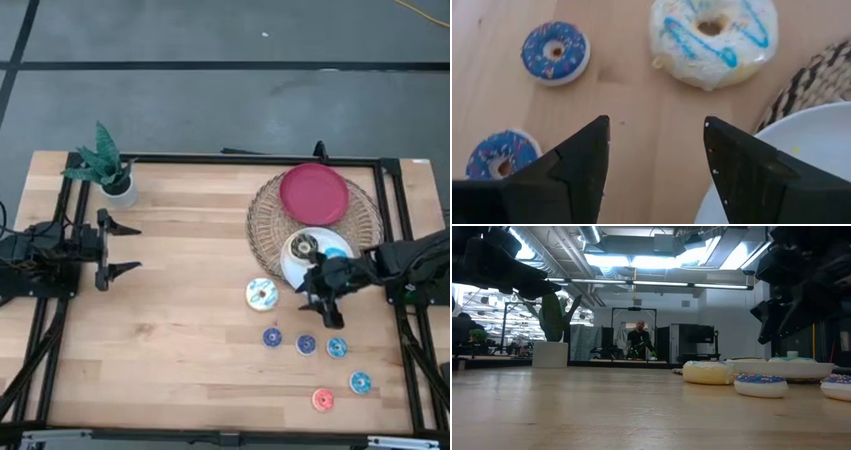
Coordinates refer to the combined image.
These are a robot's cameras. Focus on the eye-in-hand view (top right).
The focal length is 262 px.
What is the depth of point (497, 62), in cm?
20.3
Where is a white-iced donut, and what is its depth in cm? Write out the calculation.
Location: (713, 18)
Endpoints: (650, 30), (777, 30)
Span in pixels = 777 - 650 = 127 px
True span: about 7.9 cm
Depth = focal length * true span / span in pixels = 262 * 7.9 / 127 = 16.3 cm
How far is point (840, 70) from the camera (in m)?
0.169
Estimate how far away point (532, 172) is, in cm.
6.2
